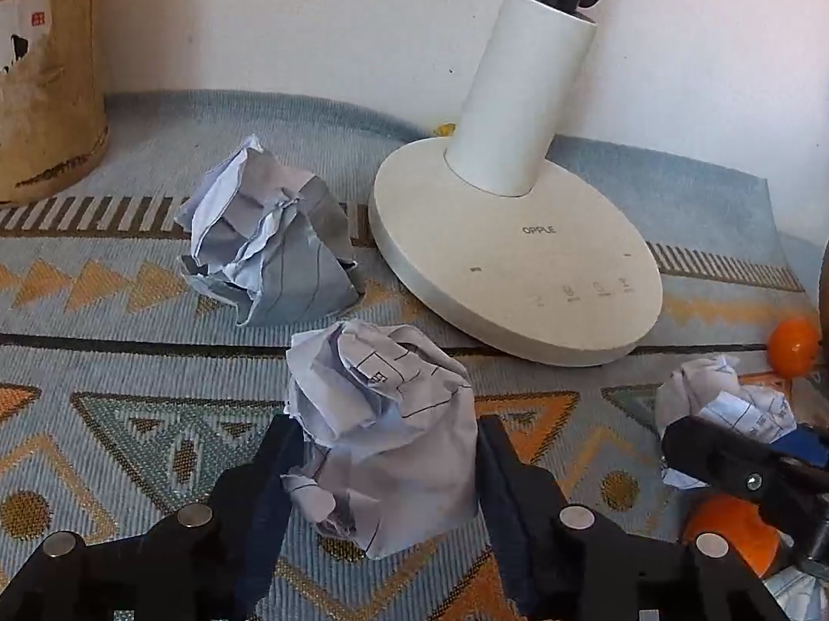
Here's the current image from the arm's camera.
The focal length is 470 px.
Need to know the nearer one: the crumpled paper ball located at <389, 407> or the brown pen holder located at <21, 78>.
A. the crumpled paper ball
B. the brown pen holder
A
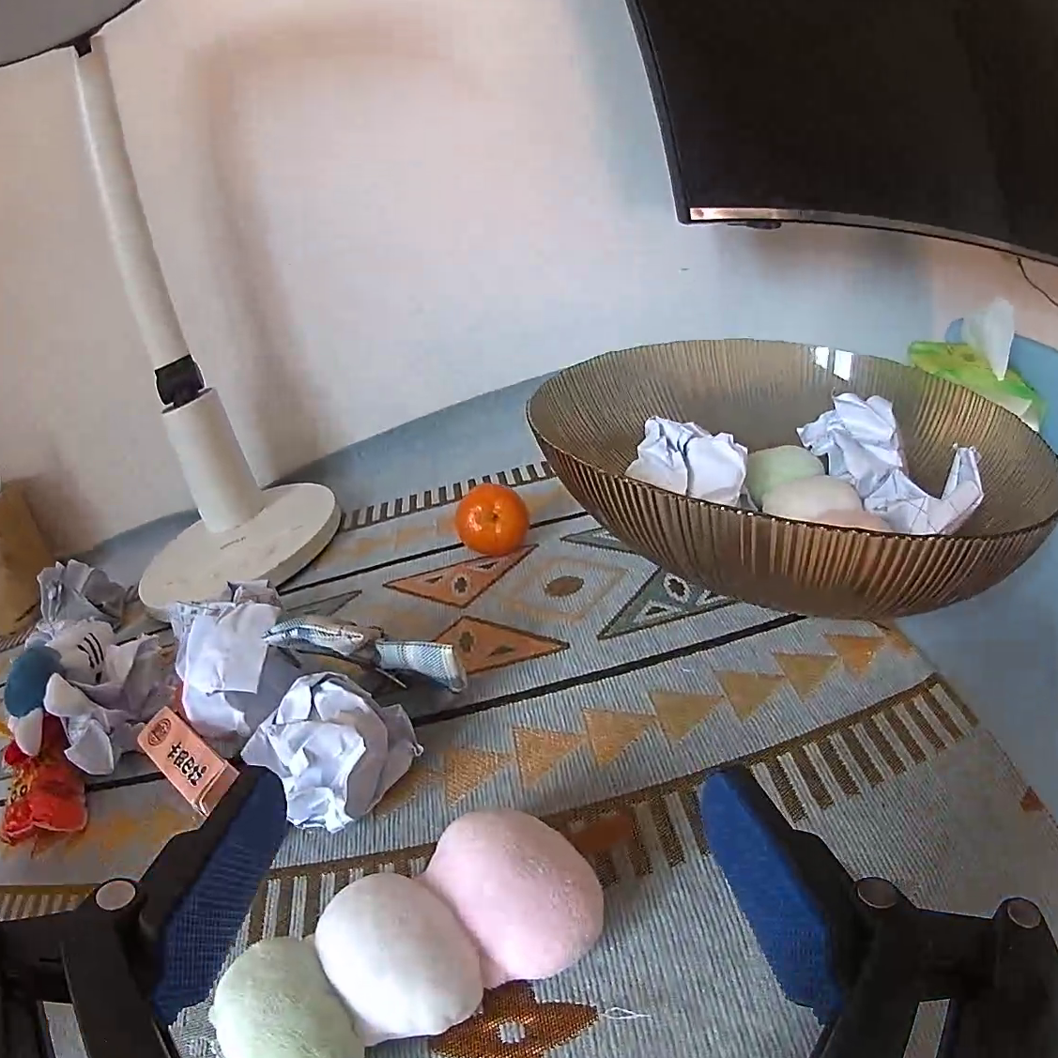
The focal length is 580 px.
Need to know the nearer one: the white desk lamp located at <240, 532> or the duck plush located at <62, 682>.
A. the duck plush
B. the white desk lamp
A
